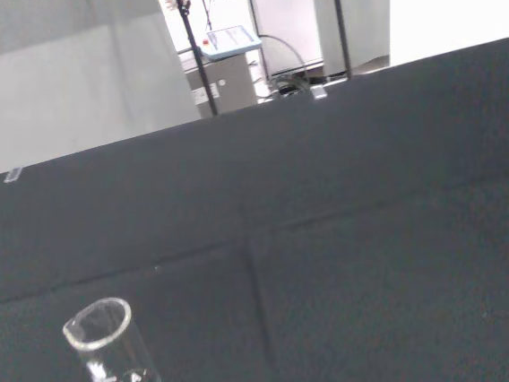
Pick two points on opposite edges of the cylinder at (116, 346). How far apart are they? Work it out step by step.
True span ≈ 2.5 cm
Opposite edges: (82, 361), (140, 336)
Span in pixels = √((140 - 82)² + (361 - 336)²) = 63 px
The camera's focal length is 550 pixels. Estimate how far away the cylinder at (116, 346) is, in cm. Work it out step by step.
Depth = focal length · true span / span in pixels = 550 · 2.5 / 63 = 21.8 cm
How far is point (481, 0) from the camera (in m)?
1.113
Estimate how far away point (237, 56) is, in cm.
217.5
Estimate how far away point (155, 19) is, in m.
1.860
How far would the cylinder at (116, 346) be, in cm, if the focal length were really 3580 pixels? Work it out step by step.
Depth = focal length · true span / span in pixels = 3580 · 2.5 / 63 = 142.1 cm
